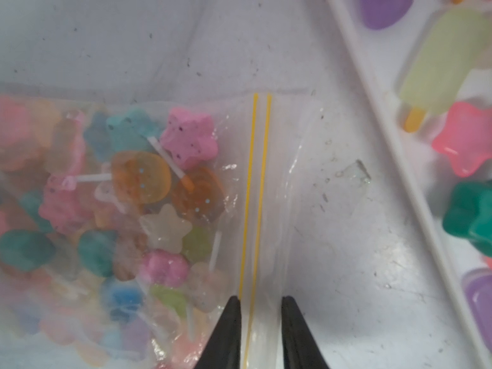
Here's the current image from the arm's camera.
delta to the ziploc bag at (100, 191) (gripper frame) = left by 6.9 cm, then up by 4.6 cm, then forward by 1.8 cm
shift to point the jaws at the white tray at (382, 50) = right by 4.0 cm, then up by 9.4 cm
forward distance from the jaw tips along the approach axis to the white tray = 2.2 cm
